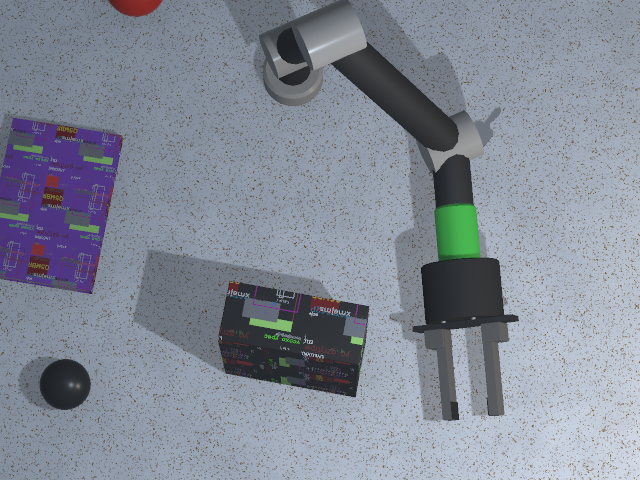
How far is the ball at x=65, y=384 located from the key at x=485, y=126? 0.6m
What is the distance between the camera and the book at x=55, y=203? 2.4m
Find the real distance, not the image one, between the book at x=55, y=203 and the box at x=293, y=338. 0.4m
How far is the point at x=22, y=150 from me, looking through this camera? 2.4m
